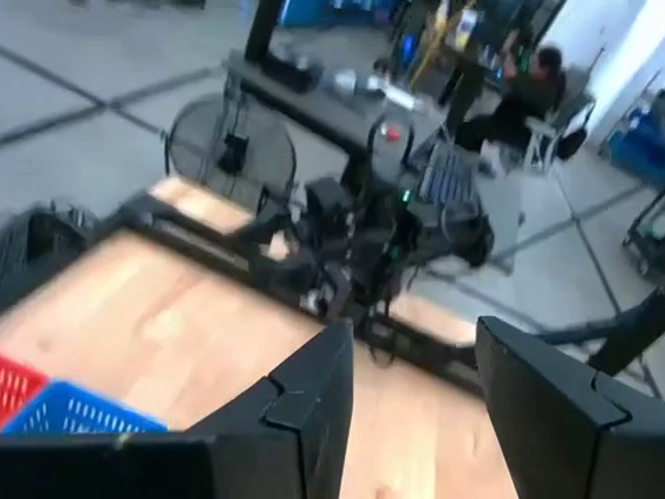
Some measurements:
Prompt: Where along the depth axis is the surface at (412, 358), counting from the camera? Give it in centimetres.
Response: ~68.3 centimetres.

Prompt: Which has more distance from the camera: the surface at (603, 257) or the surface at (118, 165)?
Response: The surface at (603, 257).

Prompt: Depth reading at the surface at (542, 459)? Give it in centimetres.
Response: ~7.1 centimetres.

